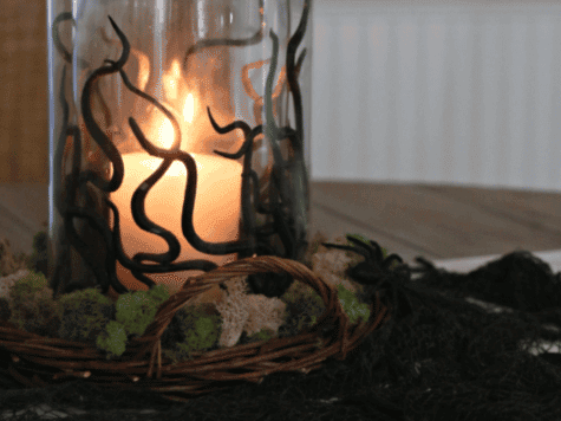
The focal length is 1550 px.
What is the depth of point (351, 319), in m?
0.922
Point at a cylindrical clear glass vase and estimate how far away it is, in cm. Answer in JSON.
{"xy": [175, 121], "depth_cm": 91.2}
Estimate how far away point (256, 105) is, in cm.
93.7
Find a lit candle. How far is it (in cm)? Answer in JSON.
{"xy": [170, 206], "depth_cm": 90.7}
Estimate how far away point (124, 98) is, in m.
0.916
